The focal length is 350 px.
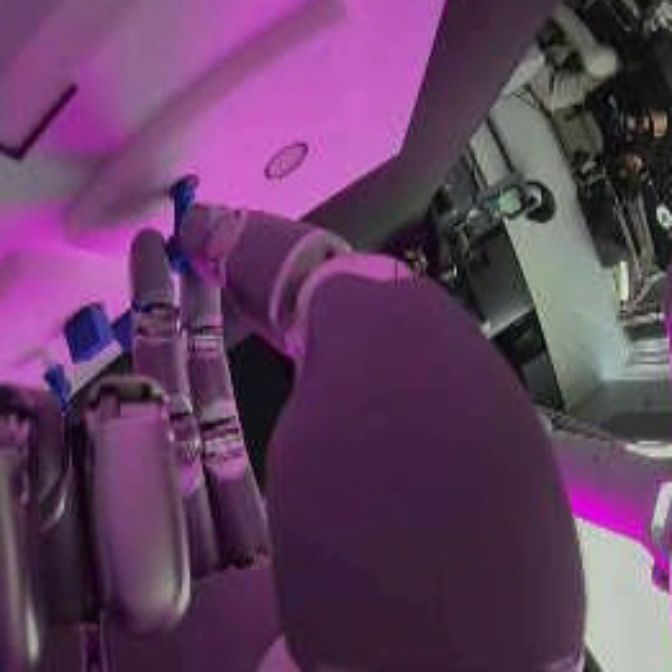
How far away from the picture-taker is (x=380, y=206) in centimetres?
36.9

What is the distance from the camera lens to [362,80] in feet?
0.45

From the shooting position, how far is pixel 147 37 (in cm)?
6.0

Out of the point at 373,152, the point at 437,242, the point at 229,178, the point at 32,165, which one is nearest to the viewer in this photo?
the point at 32,165

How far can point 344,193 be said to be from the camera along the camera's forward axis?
26.2 centimetres

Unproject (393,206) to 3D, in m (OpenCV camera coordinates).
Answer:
(0.070, -0.122, 0.401)

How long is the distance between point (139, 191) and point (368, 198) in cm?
23.9

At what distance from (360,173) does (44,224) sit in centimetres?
20.0

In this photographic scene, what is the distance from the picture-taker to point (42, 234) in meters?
0.09

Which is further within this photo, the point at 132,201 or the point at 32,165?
the point at 132,201

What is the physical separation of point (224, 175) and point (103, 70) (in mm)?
70

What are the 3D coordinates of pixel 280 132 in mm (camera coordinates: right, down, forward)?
(-20, -66, 129)

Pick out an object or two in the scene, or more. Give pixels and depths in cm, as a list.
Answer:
- board [55, 132]: 6.3 cm

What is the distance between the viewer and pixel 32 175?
0.219ft

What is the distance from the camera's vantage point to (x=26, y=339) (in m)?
0.12

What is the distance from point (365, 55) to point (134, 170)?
0.09 meters

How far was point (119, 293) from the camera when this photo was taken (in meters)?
0.15

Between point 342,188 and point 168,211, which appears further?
point 342,188
